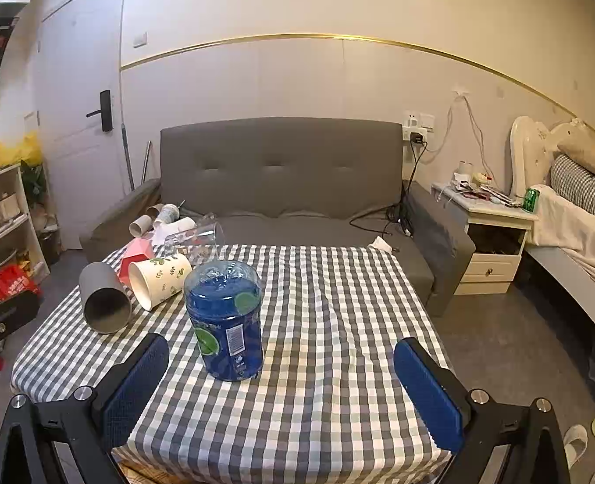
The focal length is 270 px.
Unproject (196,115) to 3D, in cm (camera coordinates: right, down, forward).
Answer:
(-50.0, -65.0, 120.0)

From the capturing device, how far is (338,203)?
1204 millimetres

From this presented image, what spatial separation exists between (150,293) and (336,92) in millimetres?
1191

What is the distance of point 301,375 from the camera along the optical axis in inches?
10.13

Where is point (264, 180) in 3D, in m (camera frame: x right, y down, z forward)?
(-0.148, -0.281, 1.198)

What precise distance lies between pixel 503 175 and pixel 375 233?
3.261 feet

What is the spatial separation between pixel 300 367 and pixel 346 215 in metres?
1.007

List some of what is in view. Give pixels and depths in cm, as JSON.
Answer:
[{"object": "checked tabletop", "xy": [327, 315], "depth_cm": 33.9}, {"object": "blue cup", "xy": [225, 320], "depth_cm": 20.9}]

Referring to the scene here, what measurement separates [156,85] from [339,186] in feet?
3.605

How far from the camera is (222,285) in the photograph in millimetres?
222

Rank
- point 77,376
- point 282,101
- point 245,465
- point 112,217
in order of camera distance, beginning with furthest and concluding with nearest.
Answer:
point 282,101 → point 112,217 → point 77,376 → point 245,465

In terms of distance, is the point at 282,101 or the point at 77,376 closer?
the point at 77,376

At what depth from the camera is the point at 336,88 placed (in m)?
1.127

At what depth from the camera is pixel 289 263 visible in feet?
1.486

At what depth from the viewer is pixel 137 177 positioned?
1343 millimetres

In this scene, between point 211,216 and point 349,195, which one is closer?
point 211,216

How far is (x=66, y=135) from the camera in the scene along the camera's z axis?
121.1cm

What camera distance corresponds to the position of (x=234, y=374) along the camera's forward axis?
24.0 centimetres
